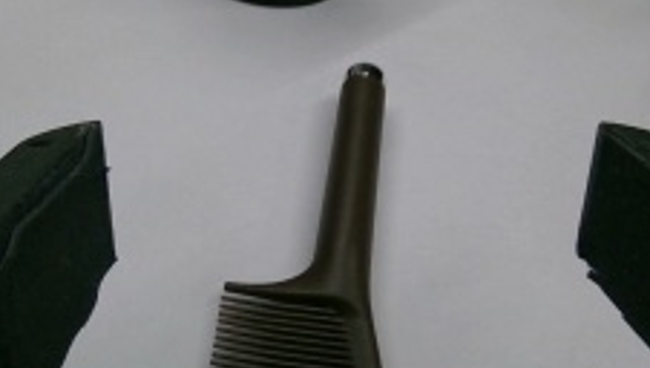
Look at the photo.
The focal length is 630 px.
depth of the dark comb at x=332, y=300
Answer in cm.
Maybe 19.0 cm.
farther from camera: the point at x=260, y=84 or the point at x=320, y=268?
It would be the point at x=260, y=84.
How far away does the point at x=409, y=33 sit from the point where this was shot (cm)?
Close to 32.8 cm.
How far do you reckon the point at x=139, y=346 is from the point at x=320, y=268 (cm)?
Roughly 5.9 cm in a straight line.
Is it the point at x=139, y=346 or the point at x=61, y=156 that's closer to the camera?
That's the point at x=61, y=156.
